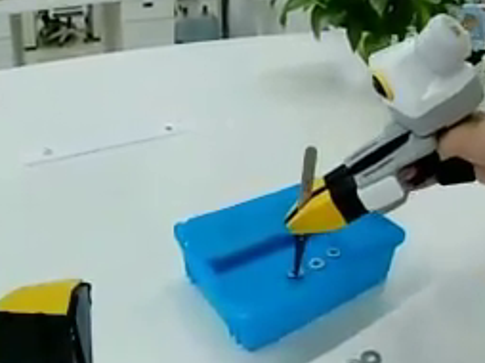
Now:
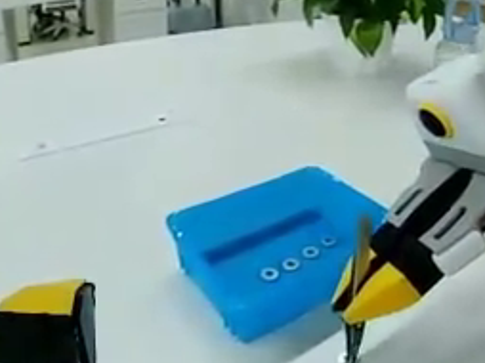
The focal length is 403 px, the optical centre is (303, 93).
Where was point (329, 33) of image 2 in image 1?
[336, 46]
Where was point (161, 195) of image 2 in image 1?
[166, 204]
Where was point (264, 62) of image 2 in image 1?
[271, 73]
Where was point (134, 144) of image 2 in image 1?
[141, 152]
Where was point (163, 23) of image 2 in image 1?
[170, 32]
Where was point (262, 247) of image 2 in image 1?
[269, 257]
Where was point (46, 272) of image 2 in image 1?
[46, 274]
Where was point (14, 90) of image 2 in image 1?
[21, 95]
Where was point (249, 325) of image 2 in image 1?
[254, 334]
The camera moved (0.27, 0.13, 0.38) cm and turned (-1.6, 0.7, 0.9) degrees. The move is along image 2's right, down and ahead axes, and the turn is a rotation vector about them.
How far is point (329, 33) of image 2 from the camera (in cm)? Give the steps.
Match in image 1: (336, 46)
Lens distortion: small
With the camera's turn undone = (336, 46) rotated by (1.6, -0.7, -0.9) degrees = (330, 34)
Disparity in x = 330 − 329 = 1 px, too small to triangulate
Depth ≈ 125.4 cm
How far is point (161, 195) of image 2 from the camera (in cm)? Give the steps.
Match in image 1: (166, 204)
Lens distortion: too large to triangulate
Depth ≈ 42.6 cm
